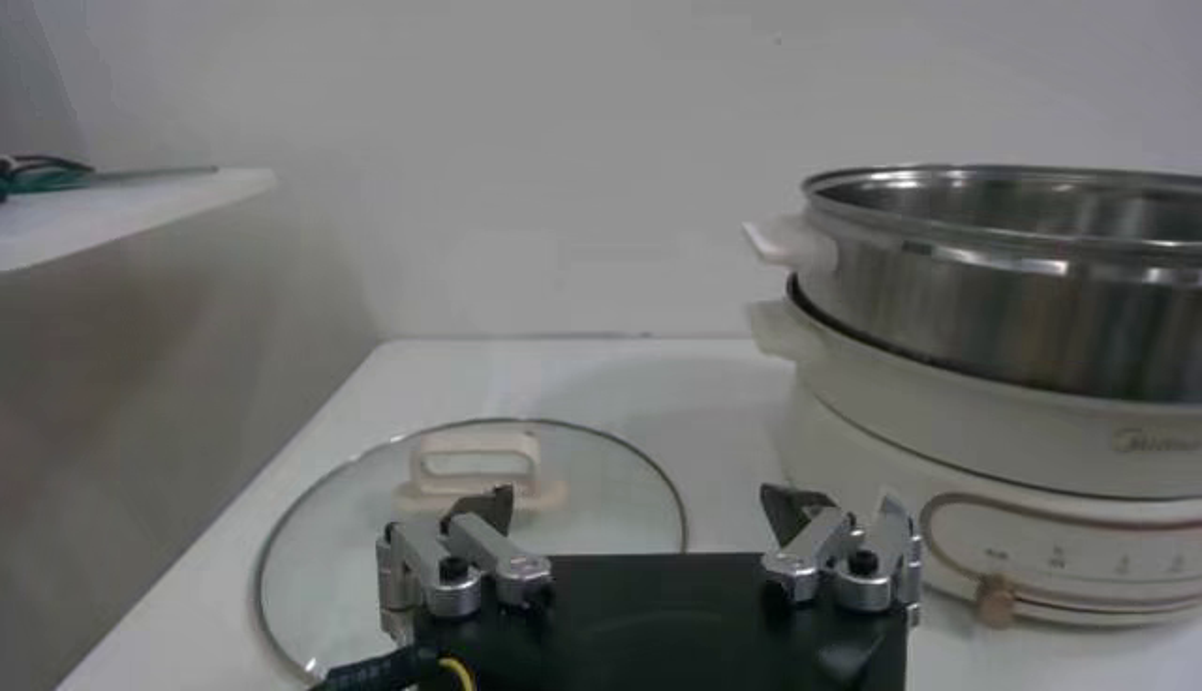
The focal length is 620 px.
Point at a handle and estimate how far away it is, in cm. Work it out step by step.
Position in the image: (785, 243)
Endpoints: (752, 244), (834, 244)
Apparent span = 834 - 752 = 82 px
Physical span ~ 4.8 cm
Depth = focal length * physical span / apparent span = 620 * 4.8 / 82 = 36.3 cm
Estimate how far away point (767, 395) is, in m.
0.61
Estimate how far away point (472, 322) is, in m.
0.75
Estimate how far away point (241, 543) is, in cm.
41.9
